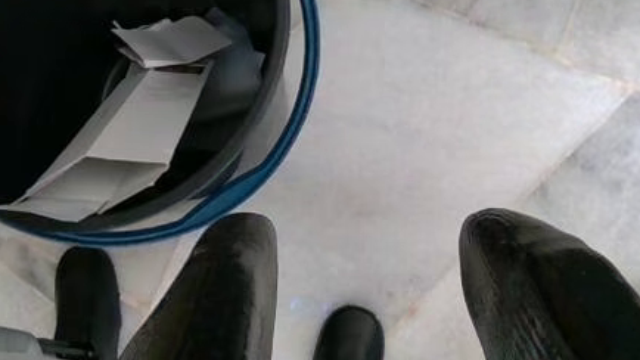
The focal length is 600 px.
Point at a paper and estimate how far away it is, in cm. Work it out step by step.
Location: (190, 40)
Opposite edges: (123, 47), (226, 36)
Apparent size = √((226 - 123)² + (47 - 36)²) = 104 px
Physical size ≈ 10.6 cm
Depth = focal length × physical size / apparent size = 600 × 10.6 / 104 = 61.2 cm
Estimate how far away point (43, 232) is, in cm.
39.5
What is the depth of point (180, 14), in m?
0.597
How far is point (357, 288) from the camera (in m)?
0.617
